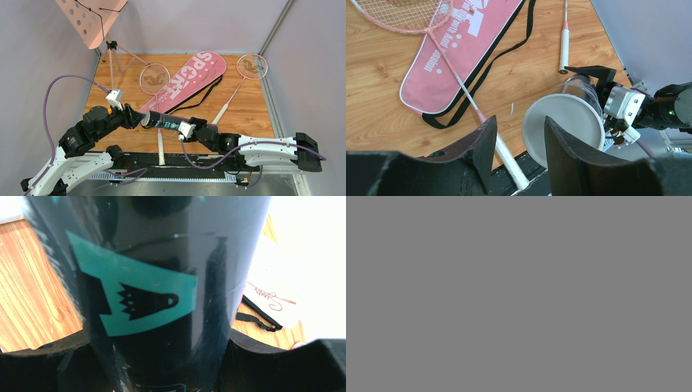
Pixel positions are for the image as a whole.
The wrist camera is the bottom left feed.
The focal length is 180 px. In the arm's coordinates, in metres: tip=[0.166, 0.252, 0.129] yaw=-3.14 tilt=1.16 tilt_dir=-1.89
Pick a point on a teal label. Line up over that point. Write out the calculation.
Teal label: at (139, 300)
Where the gripper would land: (119, 318)
Gap right in the picture ≈ -0.062 m (measured parallel to the ground, though from here the point appears right of the landing spot)
Gap up in the picture ≈ -0.002 m
Picture right, in the arm's axes = (cos(yaw), sin(yaw)) = (cos(-3.14), sin(-3.14)) = (-1.000, -0.002)
Picture up, in the arm's axes = (-sin(yaw), cos(yaw)) = (0.002, -1.000)
Move = gap right × picture right + gap up × picture up = -0.062 × (-1.000, -0.002) + (-0.002) × (0.002, -1.000) = (0.062, 0.002) m
Goal = tip + move = (0.166, 0.252) + (0.062, 0.002) = (0.228, 0.254) m
Length of the move = √(0.062² + 0.002²) = 0.062 m
Lined up already (within 0.02 m)? 0.062 ≥ 0.02, so no
